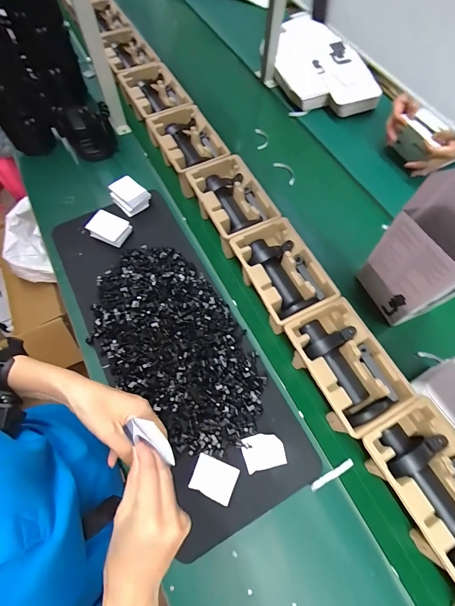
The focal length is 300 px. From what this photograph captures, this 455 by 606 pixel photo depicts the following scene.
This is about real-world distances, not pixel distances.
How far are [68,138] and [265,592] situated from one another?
1.174 meters

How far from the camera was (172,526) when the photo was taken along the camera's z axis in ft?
0.862

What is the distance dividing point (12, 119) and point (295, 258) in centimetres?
81.8

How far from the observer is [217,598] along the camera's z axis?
1.638 ft

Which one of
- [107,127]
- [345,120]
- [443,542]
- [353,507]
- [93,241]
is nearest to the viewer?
[443,542]

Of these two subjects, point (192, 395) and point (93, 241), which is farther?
point (93, 241)

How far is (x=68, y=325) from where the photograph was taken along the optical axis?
109.8 cm

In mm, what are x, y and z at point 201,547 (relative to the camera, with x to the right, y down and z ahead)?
(-44, 417, 520)

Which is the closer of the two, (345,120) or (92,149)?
(92,149)

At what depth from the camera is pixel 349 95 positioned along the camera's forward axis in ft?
3.409

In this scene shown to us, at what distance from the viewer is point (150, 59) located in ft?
3.150

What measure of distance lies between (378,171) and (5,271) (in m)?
1.448

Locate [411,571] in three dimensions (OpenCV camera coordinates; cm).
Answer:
(33.6, 49.0, 55.6)

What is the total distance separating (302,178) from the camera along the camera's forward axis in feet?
4.433

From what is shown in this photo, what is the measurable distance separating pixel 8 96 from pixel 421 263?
102.1 centimetres

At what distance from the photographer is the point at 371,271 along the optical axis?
68.9cm

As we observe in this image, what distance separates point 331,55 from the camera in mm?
1055

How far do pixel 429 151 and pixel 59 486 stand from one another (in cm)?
102.9

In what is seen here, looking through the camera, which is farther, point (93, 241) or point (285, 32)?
point (285, 32)

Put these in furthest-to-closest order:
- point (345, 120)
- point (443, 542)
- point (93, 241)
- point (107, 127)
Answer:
point (345, 120) → point (107, 127) → point (93, 241) → point (443, 542)

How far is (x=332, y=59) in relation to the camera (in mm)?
1051

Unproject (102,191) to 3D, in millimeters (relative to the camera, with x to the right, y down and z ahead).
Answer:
(-353, -317, 863)

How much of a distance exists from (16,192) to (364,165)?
1.460 meters
